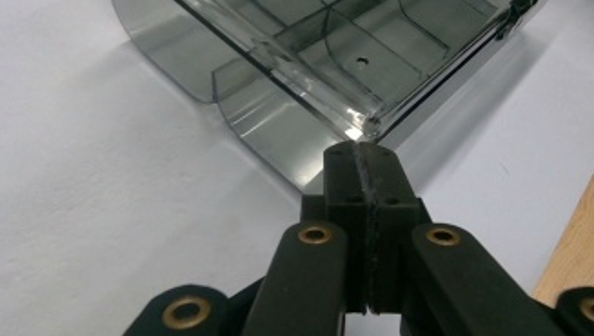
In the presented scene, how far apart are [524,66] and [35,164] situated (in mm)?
231

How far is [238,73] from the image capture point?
0.126 meters

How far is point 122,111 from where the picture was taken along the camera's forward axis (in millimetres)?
158

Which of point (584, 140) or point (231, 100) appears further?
point (584, 140)

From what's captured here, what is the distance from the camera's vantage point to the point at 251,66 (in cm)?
11.8

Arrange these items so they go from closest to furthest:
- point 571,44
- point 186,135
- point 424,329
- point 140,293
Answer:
point 424,329 < point 140,293 < point 186,135 < point 571,44

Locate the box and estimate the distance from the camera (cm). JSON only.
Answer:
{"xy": [346, 57], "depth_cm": 18.6}

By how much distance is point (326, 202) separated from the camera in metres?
0.084

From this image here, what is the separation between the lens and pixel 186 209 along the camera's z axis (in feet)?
0.456

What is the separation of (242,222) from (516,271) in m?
0.104

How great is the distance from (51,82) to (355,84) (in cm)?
12.2

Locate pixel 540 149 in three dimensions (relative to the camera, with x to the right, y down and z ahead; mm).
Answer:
(115, -9, 177)

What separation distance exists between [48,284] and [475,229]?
0.146m

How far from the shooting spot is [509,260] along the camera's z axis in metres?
0.143

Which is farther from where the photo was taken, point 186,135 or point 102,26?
point 102,26

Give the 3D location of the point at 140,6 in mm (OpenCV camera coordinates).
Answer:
(-55, -57, 147)

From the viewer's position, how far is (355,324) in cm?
12.4

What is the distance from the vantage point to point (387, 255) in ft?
0.265
